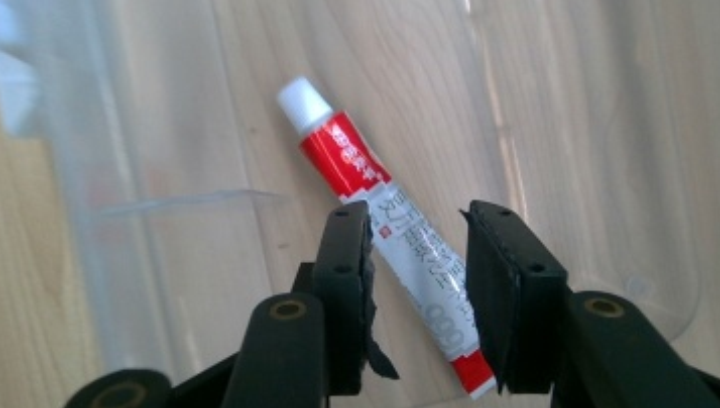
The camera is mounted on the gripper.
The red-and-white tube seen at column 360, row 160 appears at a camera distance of 6 inches.
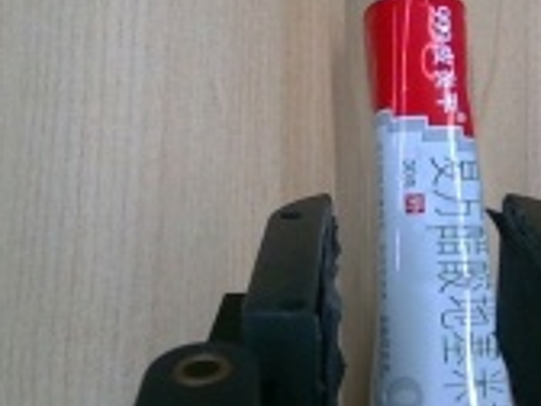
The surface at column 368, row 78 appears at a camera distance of 5 inches.
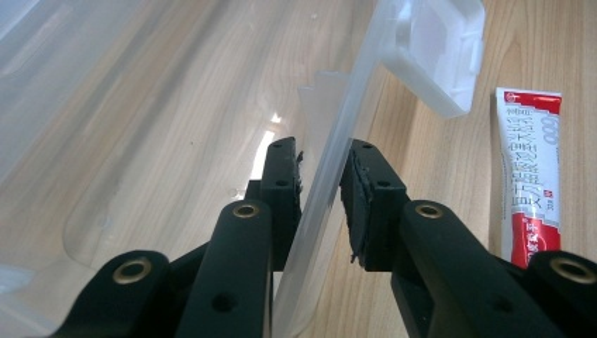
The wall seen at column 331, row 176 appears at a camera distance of 4 inches.
